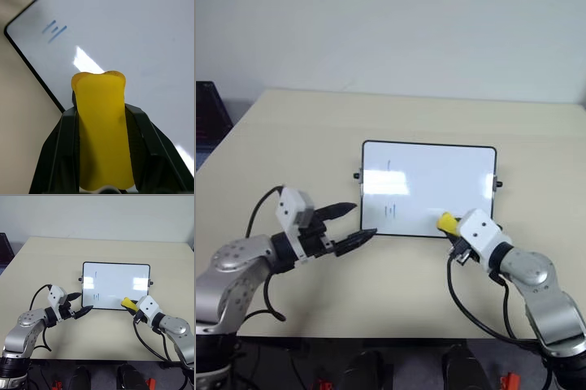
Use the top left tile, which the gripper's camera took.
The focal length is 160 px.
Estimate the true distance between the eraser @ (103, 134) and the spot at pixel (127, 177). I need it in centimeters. 2.6 cm
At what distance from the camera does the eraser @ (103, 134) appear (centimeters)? 8.6 cm
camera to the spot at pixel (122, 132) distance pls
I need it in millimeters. 90 mm
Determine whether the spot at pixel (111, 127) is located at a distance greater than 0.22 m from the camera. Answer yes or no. no
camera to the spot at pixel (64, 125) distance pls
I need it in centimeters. 7.4 cm
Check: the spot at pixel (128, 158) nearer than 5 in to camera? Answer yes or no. yes
